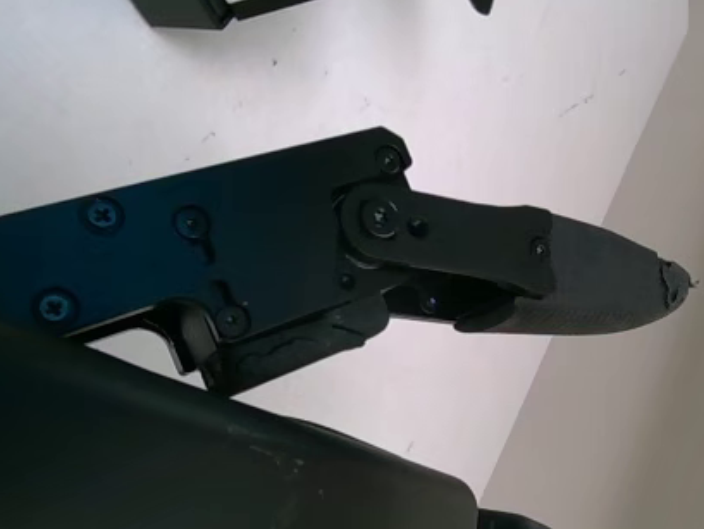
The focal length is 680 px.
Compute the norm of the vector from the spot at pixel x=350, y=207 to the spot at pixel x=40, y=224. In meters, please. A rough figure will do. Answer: 0.03 metres.
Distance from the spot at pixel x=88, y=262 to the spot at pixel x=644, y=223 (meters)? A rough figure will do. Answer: 0.92 metres.
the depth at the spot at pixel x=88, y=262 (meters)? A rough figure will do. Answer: 0.07 metres.
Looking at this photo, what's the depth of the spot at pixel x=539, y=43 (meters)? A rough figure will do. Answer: 0.54 metres.
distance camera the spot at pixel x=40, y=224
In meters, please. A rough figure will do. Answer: 0.07 metres.
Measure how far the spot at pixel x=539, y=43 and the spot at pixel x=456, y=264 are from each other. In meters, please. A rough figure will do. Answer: 0.50 metres.
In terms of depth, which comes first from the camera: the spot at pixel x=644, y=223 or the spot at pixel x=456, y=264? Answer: The spot at pixel x=456, y=264.
